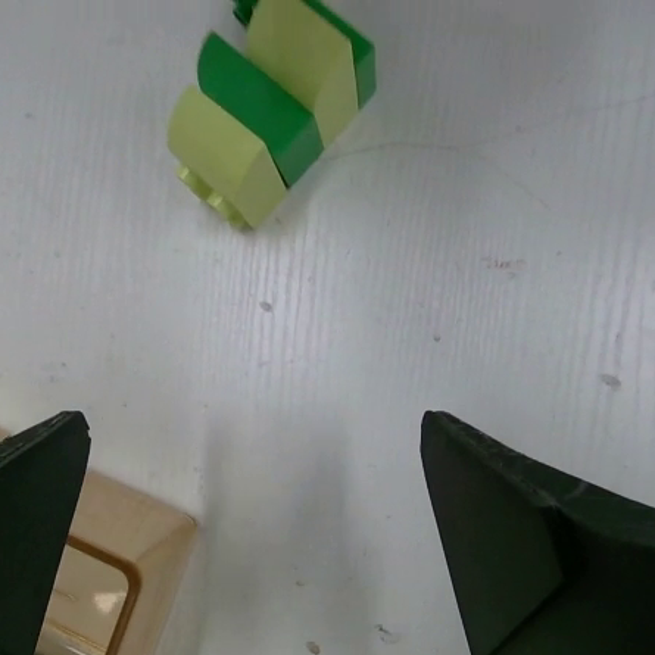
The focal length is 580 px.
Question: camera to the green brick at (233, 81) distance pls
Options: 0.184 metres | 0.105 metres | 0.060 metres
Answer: 0.184 metres

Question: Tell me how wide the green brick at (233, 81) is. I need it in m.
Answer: 0.017 metres

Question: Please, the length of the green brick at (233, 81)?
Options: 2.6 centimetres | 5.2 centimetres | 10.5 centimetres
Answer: 5.2 centimetres

